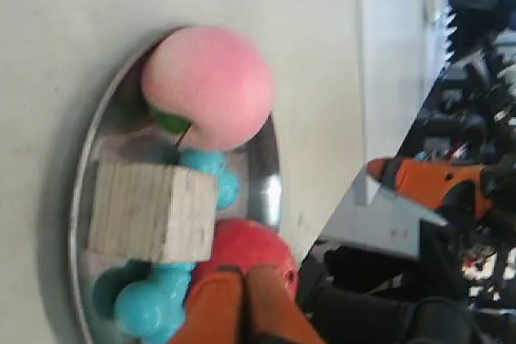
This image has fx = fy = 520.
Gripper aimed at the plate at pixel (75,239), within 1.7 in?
no
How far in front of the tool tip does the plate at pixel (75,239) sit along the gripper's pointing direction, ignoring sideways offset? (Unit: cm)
11.8 cm from the fingertips.
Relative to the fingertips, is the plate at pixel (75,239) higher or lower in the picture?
In the picture, the plate at pixel (75,239) appears higher than the fingertips.
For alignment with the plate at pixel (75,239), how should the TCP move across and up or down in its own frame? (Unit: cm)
Go 8.0 cm left and 4.9 cm down.
